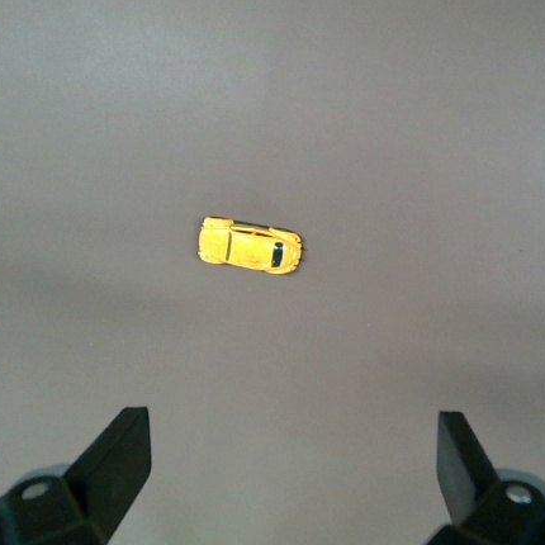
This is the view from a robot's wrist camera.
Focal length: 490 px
TCP approach offset of the yellow beetle car at (230, 241) ... 13.1 inches
vertical error from the gripper axis to the yellow beetle car at (230, 241), wrist view ... Up 0.9 inches
lateral gap from the gripper to the yellow beetle car at (230, 241) ... Left 3.4 inches
